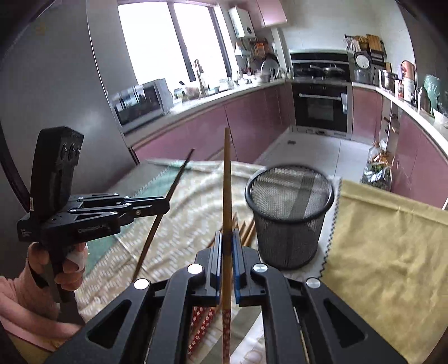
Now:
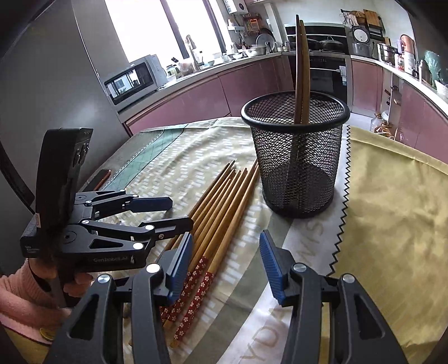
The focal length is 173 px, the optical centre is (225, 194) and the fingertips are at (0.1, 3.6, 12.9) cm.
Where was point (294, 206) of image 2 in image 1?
[281, 261]
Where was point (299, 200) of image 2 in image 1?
[286, 256]
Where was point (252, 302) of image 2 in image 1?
[244, 332]
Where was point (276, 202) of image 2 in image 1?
[267, 256]
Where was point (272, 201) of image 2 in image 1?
[265, 255]
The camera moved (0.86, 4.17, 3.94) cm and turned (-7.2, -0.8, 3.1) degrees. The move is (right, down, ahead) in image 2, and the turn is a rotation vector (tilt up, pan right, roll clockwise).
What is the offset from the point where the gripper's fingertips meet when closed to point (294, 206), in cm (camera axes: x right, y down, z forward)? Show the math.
Match in image 1: (281, 261)
Lens distortion: too large to triangulate
Depth ≈ 14.9 cm
Right of the camera ≈ 6.3 cm
Down from the camera ≈ 1.2 cm
From the fingertips = (right, down, depth) − fingertips = (6.3, 1.2, 14.9) − (0.1, 3.6, 12.9) = (6.2, -2.4, 2.0) cm
Between the fingers? no
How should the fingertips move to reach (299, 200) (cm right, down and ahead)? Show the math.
Match in image 1: (286, 256)
Lens distortion: too large to triangulate
Depth ≈ 14.1 cm
Right of the camera ≈ 6.5 cm
Down from the camera ≈ 0.6 cm
From the fingertips = (right, down, depth) − fingertips = (6.5, 0.6, 14.1) − (0.1, 3.6, 12.9) = (6.4, -3.0, 1.2) cm
Between the fingers? no
